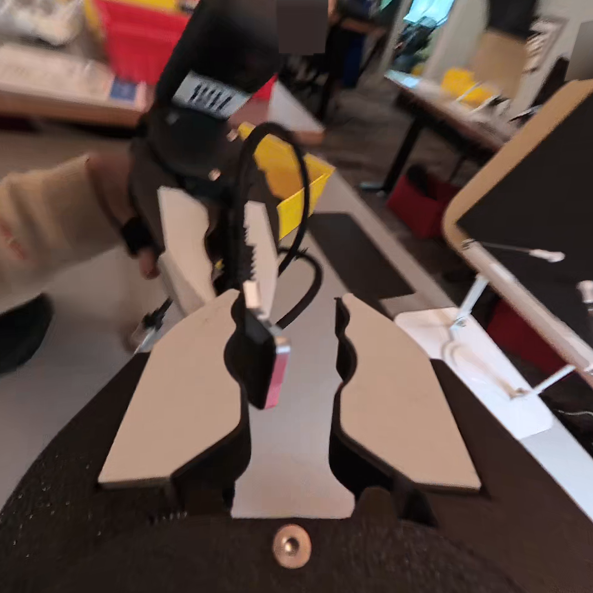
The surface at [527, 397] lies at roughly 443 millimetres from the camera.
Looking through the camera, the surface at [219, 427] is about 70 millimetres away.
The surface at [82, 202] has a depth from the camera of 264 millimetres.
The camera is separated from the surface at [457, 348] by 509 millimetres.
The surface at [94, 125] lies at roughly 746 millimetres from the camera.
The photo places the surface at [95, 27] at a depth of 912 millimetres.
